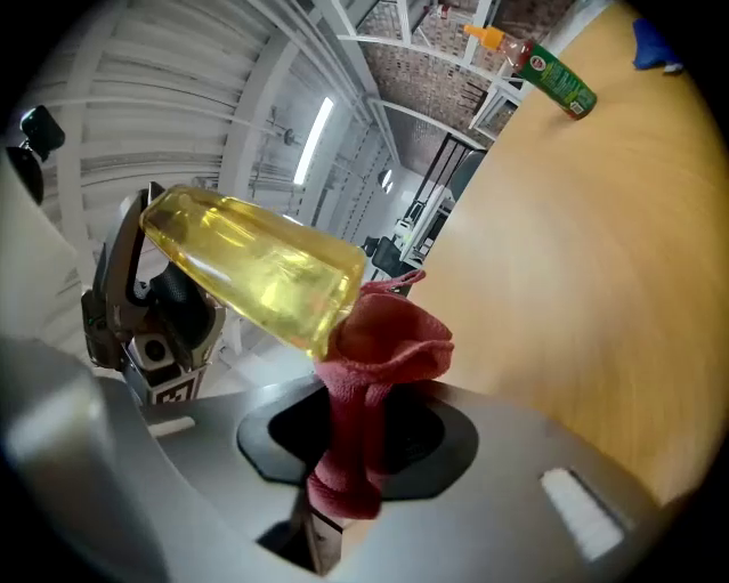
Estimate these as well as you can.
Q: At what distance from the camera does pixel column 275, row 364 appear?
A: 143.3 inches
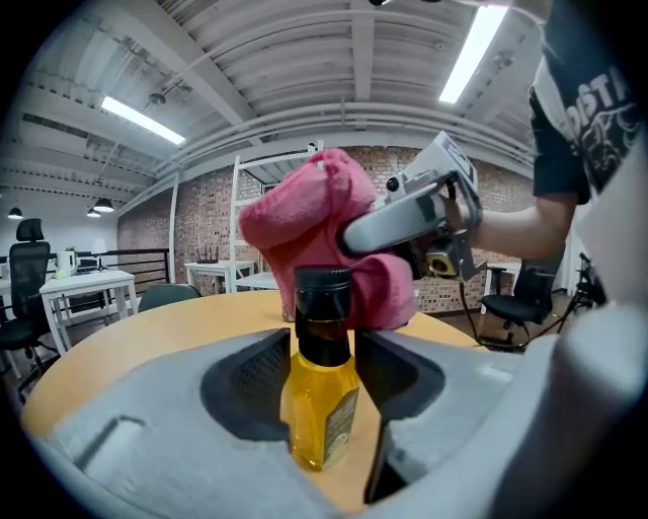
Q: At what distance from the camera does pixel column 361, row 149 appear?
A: 72.2 inches
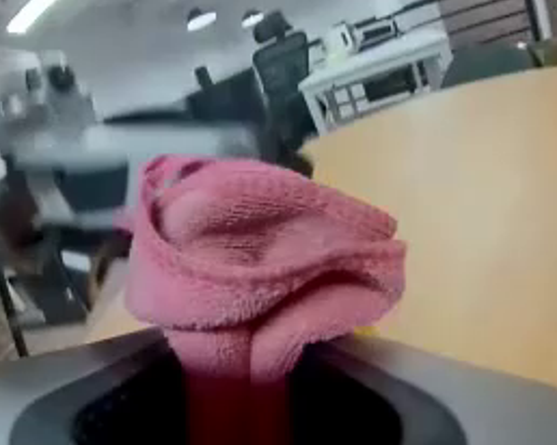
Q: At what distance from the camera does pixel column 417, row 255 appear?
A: 11.5 inches
